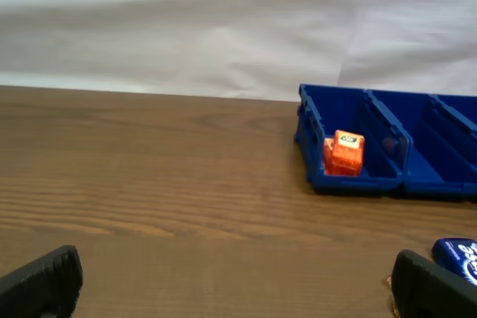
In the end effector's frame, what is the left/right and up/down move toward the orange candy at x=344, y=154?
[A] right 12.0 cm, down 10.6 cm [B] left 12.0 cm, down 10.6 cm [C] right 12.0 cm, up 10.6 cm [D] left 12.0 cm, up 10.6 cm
[A]

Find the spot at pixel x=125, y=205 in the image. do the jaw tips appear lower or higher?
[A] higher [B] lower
[B]

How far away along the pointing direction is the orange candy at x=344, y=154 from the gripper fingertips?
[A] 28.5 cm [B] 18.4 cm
[A]

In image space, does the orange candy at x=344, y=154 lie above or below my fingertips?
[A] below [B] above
[B]

